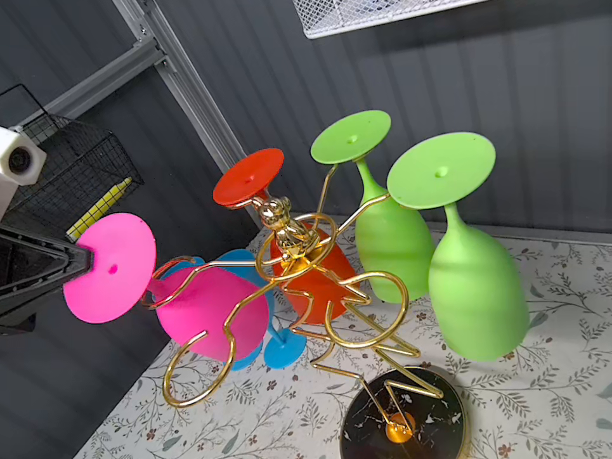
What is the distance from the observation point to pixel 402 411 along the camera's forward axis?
46.6cm

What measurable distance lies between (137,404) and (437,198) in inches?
26.48

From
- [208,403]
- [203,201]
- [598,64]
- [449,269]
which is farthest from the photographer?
[203,201]

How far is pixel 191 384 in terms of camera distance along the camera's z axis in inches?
28.41

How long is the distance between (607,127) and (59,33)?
0.804 m

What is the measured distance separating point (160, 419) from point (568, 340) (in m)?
0.612

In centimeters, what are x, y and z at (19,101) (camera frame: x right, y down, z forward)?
(-40.8, -17.0, 72.1)

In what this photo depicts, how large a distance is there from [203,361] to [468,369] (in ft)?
1.480

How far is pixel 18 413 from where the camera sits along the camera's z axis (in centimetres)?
73.0

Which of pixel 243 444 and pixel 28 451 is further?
pixel 28 451

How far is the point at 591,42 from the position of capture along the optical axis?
44.1 cm

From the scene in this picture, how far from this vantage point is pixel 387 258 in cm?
42.5

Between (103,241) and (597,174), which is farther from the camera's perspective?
(597,174)

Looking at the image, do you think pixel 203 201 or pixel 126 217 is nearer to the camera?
pixel 126 217

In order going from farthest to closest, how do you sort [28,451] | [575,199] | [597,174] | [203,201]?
1. [203,201]
2. [28,451]
3. [575,199]
4. [597,174]

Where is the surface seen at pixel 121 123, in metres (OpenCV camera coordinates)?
(-0.311, -0.168, 0.829)

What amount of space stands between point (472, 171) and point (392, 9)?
0.754ft

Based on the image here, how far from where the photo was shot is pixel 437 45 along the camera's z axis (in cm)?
55.3

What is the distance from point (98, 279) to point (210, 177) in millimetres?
651

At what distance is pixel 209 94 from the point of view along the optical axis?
907mm

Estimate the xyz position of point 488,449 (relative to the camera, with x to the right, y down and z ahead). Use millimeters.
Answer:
(198, 224, 418)

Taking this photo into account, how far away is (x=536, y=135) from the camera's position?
0.543 meters

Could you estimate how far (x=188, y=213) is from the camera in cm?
92.8
